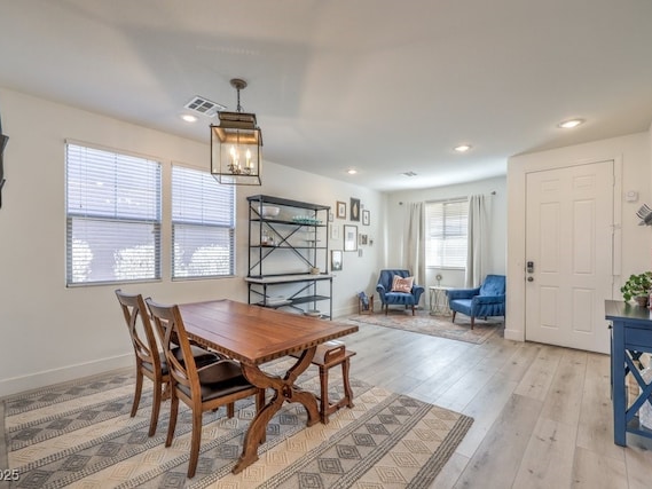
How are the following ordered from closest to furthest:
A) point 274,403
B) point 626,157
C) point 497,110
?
point 274,403 → point 497,110 → point 626,157

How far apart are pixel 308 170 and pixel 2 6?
3.79 meters

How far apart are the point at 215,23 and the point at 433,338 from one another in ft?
14.1

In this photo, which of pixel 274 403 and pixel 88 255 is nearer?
pixel 274 403

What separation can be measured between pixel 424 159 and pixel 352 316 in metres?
3.02

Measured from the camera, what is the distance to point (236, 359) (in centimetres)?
163

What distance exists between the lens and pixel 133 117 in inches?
124

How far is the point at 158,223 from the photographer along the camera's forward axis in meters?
3.52

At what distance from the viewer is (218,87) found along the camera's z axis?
2545 mm

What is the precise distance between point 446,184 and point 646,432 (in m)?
4.82

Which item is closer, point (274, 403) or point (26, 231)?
point (274, 403)

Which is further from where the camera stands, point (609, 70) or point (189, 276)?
point (189, 276)

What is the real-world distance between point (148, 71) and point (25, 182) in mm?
1531

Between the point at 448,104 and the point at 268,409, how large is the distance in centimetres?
282

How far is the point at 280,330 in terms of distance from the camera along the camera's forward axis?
2095mm

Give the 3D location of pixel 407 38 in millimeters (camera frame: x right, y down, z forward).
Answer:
(500, -1270, 1972)

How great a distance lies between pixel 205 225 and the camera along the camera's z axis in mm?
3940

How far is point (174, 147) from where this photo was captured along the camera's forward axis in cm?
366

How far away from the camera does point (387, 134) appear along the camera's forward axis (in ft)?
11.7

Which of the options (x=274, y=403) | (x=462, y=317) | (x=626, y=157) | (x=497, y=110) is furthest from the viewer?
(x=462, y=317)

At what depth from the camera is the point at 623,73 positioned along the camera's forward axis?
2366 mm

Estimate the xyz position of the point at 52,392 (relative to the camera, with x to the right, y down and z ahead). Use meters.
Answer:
(-2.34, 1.26, 2.68)

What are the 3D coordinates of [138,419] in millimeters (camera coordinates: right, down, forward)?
(-1349, 1258, 2262)
